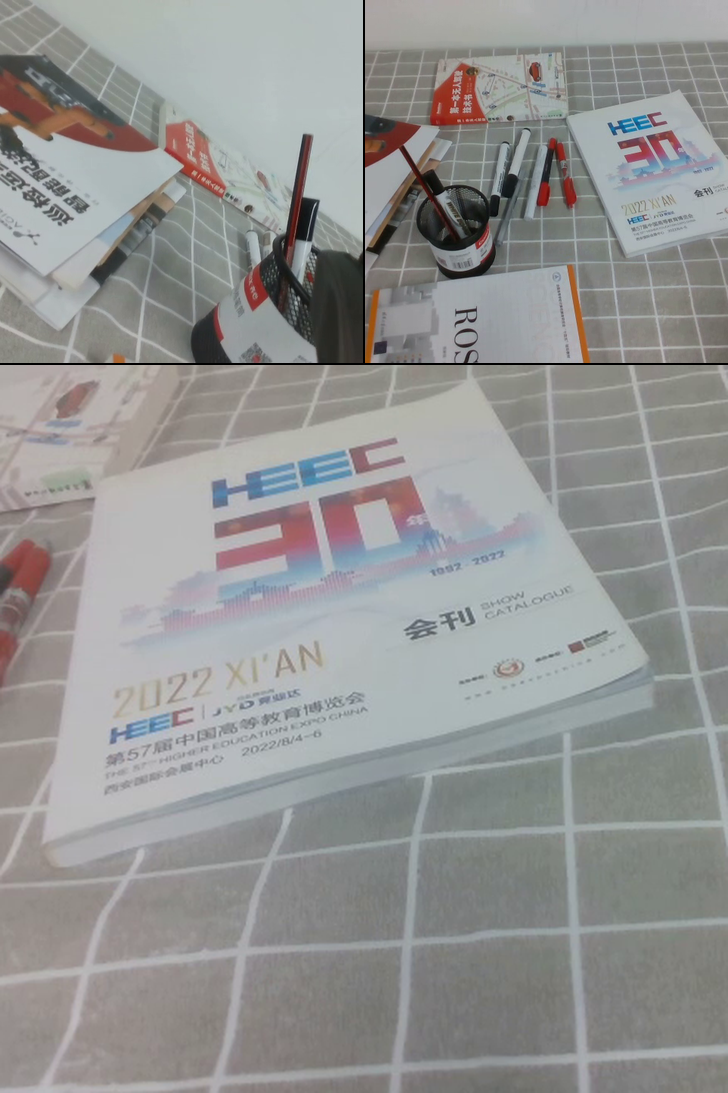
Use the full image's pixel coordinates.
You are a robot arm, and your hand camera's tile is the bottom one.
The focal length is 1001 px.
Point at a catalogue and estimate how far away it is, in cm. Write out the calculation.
Position in the image: (325, 598)
Opposite edges: (69, 679), (572, 541)
Size in pixels = √((572 − 69)² + (679 − 541)²) = 522 px
True size ≈ 20.2 cm
Distance = focal length × true size ÷ size in pixels = 1001 × 20.2 ÷ 522 = 38.7 cm
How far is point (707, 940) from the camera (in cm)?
26.2
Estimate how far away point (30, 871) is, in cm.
33.1
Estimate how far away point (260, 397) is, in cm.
59.3
